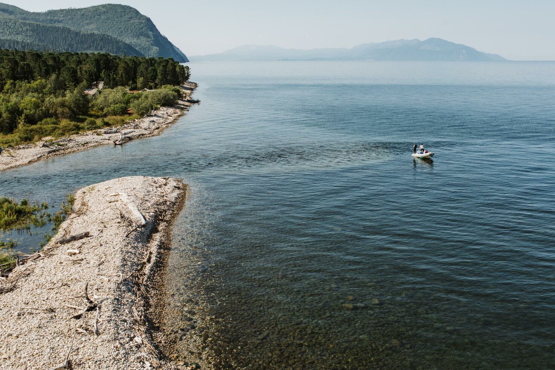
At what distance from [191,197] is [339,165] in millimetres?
25989

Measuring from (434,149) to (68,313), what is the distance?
65.9 meters

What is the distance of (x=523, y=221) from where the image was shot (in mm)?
39495

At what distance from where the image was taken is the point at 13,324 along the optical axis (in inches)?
870

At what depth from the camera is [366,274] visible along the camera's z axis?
3039cm

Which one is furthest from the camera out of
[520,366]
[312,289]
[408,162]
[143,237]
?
[408,162]

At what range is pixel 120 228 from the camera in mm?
35846

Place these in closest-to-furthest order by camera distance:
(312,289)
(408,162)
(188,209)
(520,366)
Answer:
(520,366) → (312,289) → (188,209) → (408,162)

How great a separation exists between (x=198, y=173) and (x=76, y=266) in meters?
31.6

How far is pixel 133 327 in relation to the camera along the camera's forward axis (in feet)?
76.4

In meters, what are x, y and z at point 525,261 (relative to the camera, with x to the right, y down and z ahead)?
(21.14, 6.53, 31.92)

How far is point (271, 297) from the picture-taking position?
90.7ft

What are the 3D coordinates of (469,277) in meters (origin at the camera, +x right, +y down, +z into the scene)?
(15.21, 7.38, 29.68)

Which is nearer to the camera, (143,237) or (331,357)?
(331,357)

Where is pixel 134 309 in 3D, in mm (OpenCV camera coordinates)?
(-9775, 8497, 25116)

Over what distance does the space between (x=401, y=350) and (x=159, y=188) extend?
36.8 metres

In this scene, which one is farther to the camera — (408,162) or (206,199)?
(408,162)

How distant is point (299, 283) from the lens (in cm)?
2935

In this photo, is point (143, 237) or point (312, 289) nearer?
point (312, 289)

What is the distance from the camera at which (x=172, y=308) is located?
2649 centimetres

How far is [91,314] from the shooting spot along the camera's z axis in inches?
925

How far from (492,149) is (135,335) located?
70.5 metres

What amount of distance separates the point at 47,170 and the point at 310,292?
52.0 m
